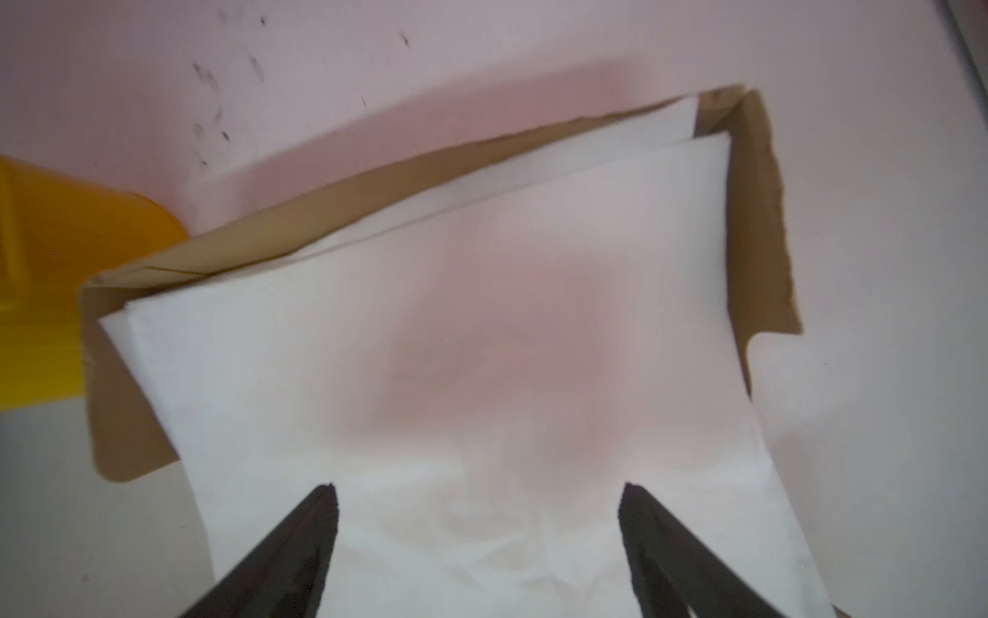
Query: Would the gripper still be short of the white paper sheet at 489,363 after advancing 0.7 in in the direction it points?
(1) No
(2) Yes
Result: 2
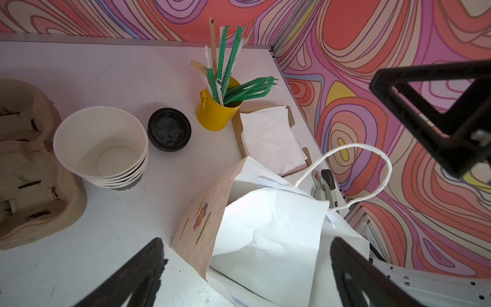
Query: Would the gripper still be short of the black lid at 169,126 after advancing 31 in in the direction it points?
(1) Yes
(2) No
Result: 2
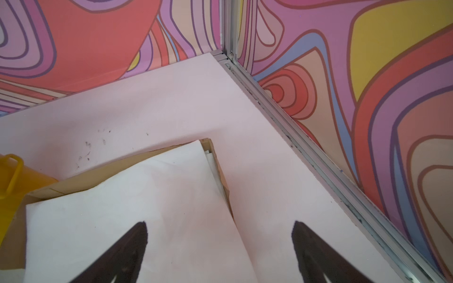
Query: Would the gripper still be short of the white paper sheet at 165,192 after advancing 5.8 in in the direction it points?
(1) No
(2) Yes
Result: 1
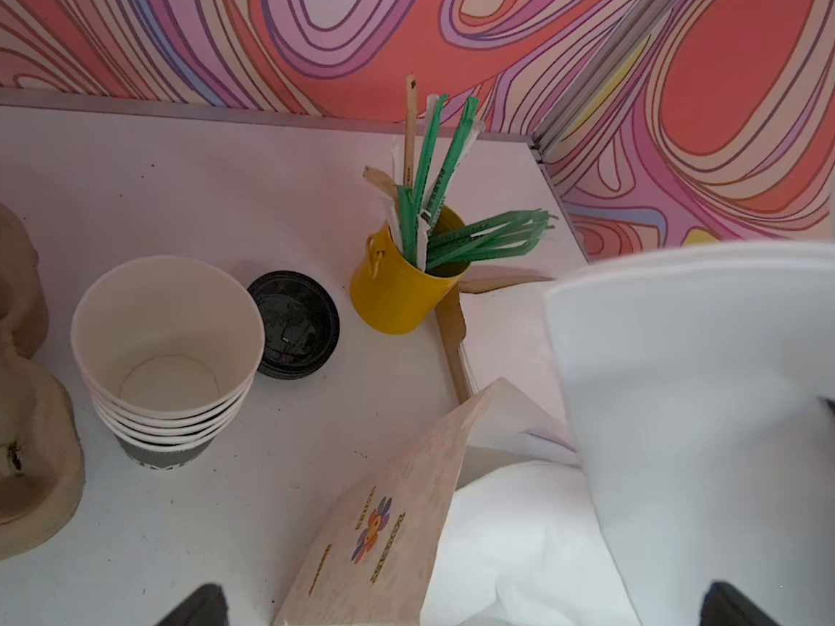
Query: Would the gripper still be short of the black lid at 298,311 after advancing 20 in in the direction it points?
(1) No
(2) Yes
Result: 1
